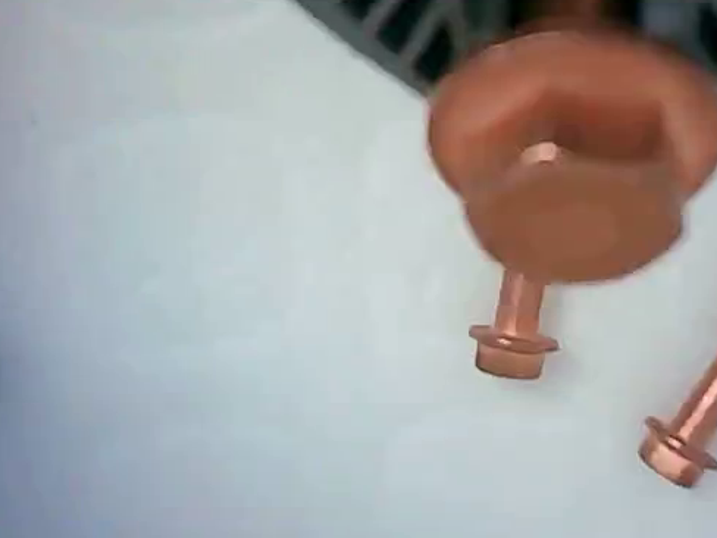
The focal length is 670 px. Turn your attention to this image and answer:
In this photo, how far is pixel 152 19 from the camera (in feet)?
1.070

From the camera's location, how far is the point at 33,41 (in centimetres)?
32.8

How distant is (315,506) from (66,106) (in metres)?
0.221

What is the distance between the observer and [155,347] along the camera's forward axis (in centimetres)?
31.4

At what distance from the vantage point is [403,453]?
305 millimetres

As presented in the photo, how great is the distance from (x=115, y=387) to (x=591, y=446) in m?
0.218

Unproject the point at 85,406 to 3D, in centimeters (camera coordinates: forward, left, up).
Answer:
(31.2, 12.4, -6.3)

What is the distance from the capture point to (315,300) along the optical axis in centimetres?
31.3

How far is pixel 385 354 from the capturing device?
1.015 feet

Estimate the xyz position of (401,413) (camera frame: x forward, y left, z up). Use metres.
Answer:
(0.307, -0.020, -0.066)

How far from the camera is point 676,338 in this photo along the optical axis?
303mm

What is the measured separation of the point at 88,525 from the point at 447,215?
21.4 centimetres

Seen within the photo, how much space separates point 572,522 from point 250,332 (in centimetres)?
16.8

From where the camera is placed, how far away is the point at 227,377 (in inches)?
12.27
